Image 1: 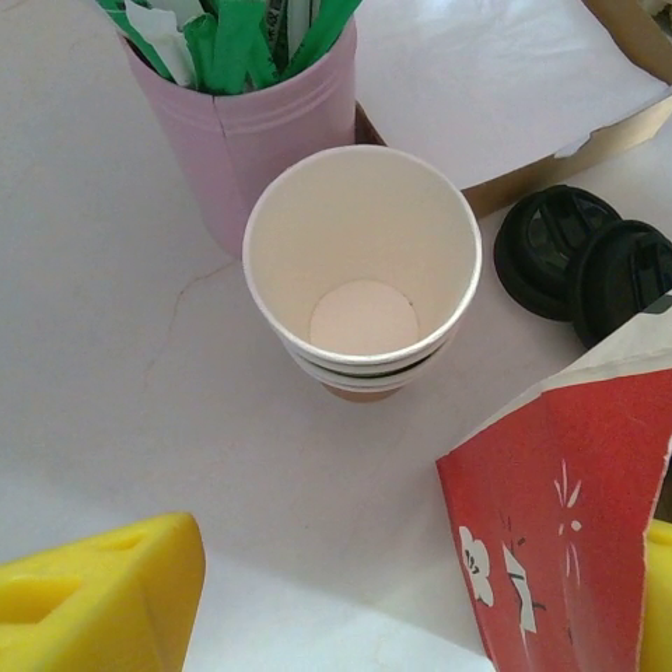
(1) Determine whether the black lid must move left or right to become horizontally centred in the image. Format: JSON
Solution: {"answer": "left"}
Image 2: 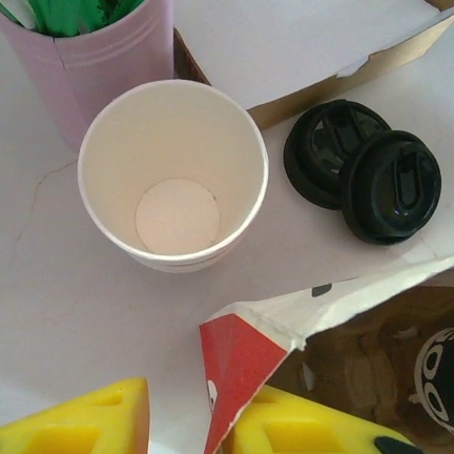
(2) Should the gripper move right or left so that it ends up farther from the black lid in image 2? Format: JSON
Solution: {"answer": "left"}
